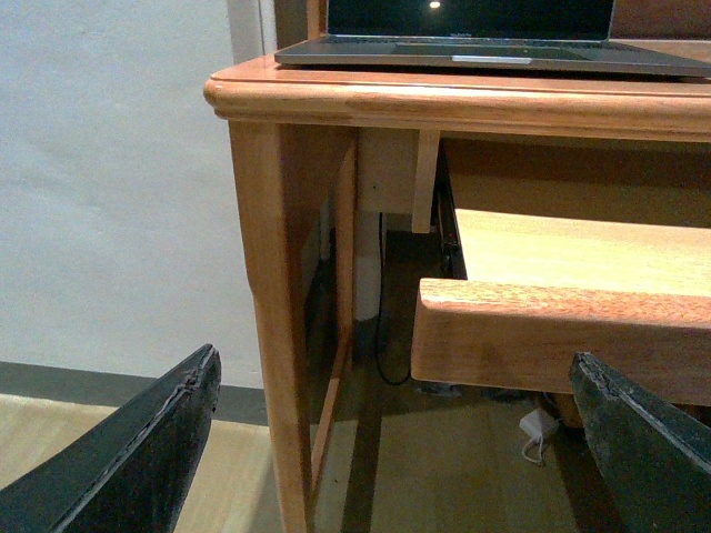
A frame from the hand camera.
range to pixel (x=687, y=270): 243 mm
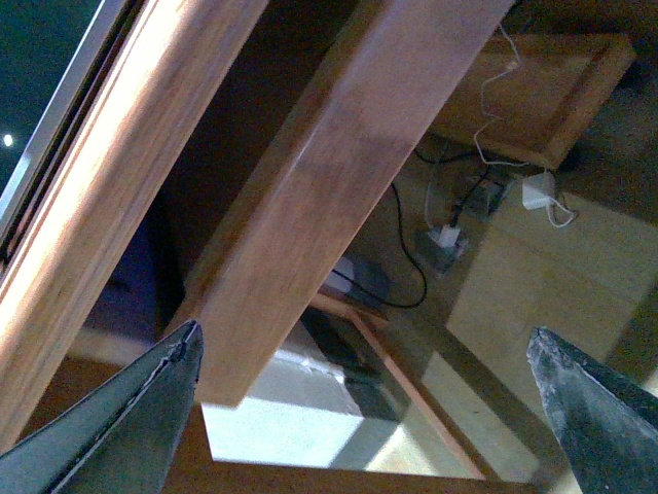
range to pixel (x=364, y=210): 178 mm
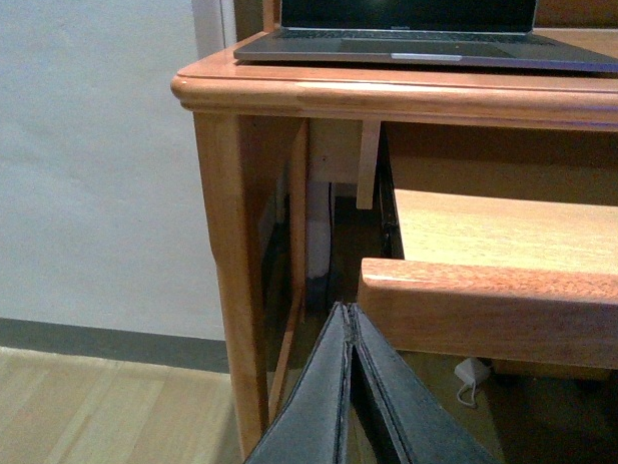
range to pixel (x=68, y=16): 565 mm
